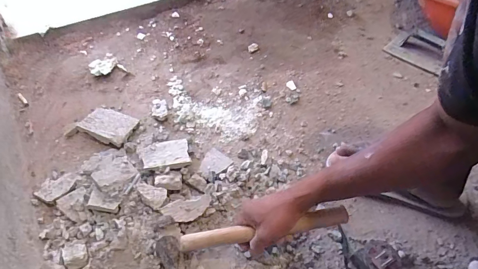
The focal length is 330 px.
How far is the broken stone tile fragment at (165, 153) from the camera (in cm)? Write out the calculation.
Edge pixels: (140, 157), (188, 149)
Actual span ≈ 9.7 cm
Apparent span = √((188 - 140)² + (157 - 149)²) = 49 px
Distance from the camera = focal length × actual span / apparent span = 330 × 9.7 / 49 = 65.3 cm
